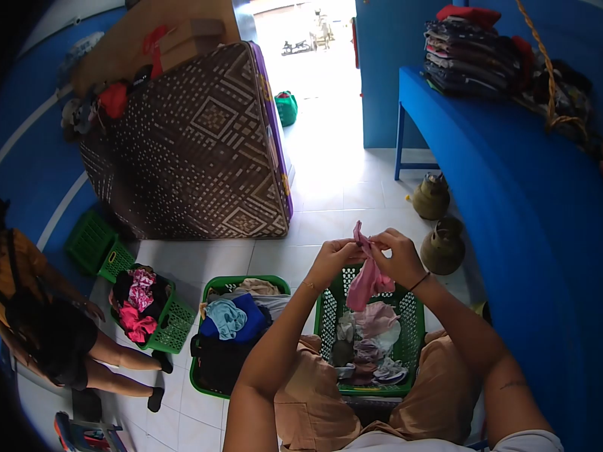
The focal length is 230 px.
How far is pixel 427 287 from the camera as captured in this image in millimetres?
336

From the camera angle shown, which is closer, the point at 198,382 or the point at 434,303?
the point at 434,303

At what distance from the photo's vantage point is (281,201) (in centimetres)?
132.7

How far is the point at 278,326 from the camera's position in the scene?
1.142 feet

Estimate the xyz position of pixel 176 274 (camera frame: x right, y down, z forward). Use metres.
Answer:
(-0.943, 0.350, 1.531)

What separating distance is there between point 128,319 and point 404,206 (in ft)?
5.954

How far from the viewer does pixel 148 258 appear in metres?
1.723

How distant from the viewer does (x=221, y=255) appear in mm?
1552

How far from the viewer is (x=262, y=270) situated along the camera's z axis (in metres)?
1.388

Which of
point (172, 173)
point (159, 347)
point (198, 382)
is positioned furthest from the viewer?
point (172, 173)

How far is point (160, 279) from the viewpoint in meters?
1.104

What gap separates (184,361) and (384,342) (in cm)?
113.3

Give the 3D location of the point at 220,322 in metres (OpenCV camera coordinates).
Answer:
(-0.333, 0.377, 0.832)

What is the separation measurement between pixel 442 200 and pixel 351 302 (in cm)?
102.1

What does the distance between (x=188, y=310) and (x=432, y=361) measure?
134.9 cm

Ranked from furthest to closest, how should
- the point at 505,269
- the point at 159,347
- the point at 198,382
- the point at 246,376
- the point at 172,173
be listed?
the point at 172,173 > the point at 159,347 > the point at 198,382 > the point at 505,269 > the point at 246,376

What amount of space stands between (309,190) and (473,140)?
54.38 inches

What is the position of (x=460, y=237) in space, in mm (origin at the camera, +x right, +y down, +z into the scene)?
(798, 56, 981)

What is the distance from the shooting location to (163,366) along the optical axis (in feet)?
3.483

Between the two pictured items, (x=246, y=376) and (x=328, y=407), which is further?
(x=328, y=407)

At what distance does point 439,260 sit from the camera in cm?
99.2

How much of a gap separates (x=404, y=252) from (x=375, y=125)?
1.593m
